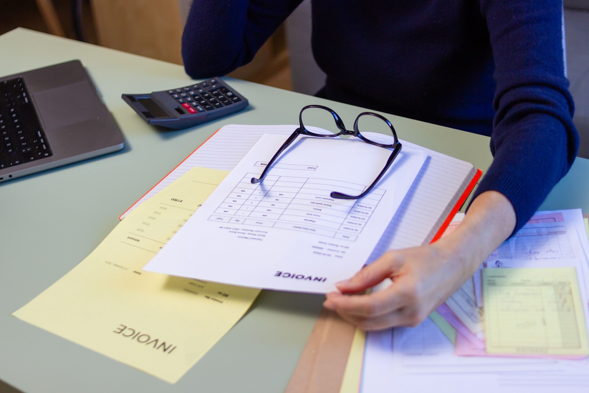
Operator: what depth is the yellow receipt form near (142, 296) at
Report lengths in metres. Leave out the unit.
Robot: 0.642
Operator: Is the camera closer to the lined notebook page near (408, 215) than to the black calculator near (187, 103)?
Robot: Yep.
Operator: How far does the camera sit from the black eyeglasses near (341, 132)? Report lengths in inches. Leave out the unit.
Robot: 31.3
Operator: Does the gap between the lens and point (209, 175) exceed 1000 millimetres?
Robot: Nope.
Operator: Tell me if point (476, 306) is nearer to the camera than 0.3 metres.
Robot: Nope.
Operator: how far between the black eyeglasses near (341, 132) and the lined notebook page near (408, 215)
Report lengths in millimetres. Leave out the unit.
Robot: 167
